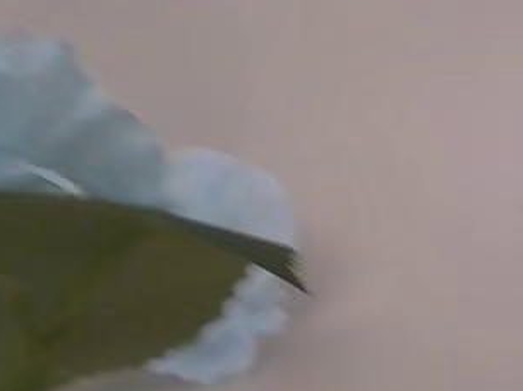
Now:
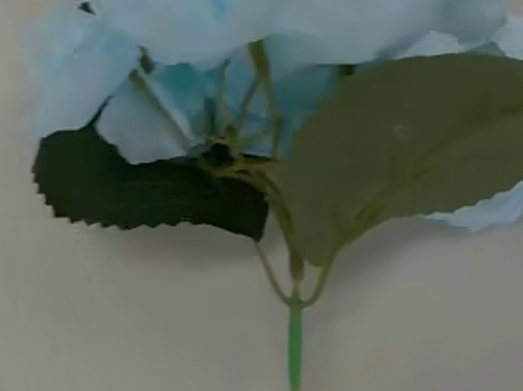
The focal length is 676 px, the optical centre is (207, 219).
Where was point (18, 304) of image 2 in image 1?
out of view
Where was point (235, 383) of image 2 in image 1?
out of view
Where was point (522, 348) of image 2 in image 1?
out of view
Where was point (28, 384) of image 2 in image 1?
out of view
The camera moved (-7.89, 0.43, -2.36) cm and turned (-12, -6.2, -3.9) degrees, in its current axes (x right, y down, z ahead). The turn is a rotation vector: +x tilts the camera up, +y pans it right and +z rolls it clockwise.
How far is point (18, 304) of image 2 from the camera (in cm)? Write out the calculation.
In image 1: out of view, so can't triangulate
Estimated depth ≈ 25.1 cm
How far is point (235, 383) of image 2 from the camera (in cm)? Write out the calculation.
In image 1: out of view, so can't triangulate
Estimated depth ≈ 25.1 cm
